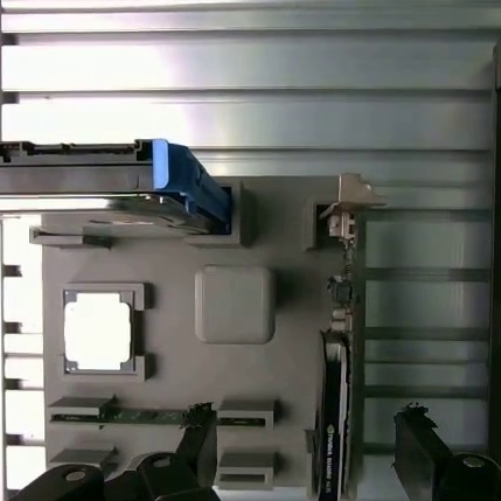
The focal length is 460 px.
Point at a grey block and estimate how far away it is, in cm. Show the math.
Position in the image: (243, 470)
Edges: (245, 452), (245, 489)
Size in pixels = 489 - 452 = 37 px
Physical size ~ 2.4 cm
Depth = focal length * physical size / size in pixels = 460 * 2.4 / 37 = 29.8 cm
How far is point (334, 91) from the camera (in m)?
0.305
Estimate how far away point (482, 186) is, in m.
0.301
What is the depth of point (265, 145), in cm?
30.9
